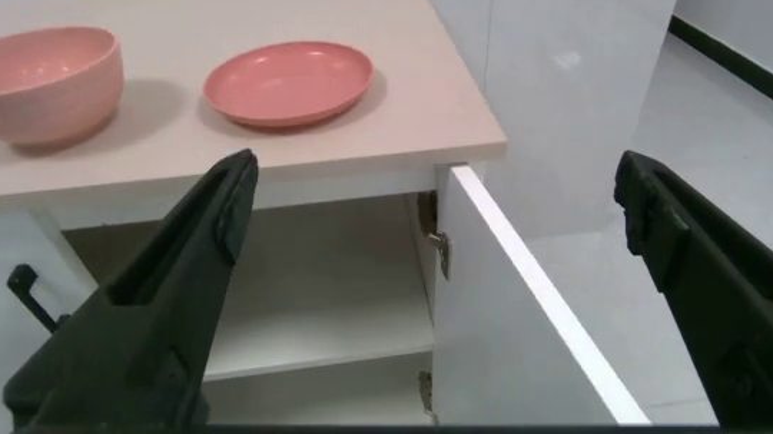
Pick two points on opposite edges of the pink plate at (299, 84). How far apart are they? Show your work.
Physical size ≈ 16.2 cm
Edges: (205, 84), (368, 84)
Size in the image = 368 − 205 = 163 px
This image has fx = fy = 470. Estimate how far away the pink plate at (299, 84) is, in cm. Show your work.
Distance from the camera = focal length × physical size ÷ size in the image = 470 × 16.2 ÷ 163 = 46.7 cm
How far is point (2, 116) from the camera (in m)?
0.36
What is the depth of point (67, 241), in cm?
45.3
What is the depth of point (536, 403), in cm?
33.4
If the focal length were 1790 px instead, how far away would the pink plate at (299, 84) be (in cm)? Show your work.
Distance from the camera = focal length × physical size ÷ size in the image = 1790 × 16.2 ÷ 163 = 177.9 cm
